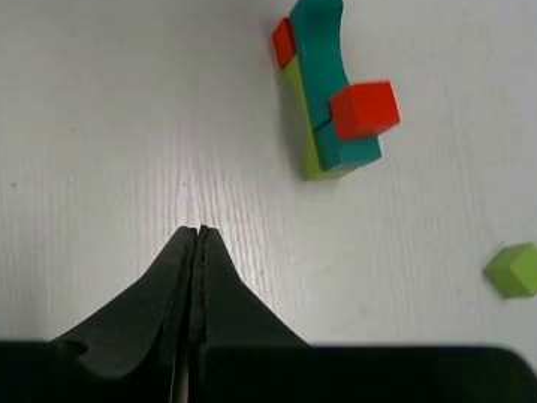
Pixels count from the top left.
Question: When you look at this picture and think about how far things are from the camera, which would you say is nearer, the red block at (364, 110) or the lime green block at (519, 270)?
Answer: the red block

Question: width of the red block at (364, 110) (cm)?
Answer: about 3.3 centimetres

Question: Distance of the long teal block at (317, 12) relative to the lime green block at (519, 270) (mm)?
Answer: about 198 millimetres

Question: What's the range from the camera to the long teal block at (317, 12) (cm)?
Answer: about 33.7 centimetres

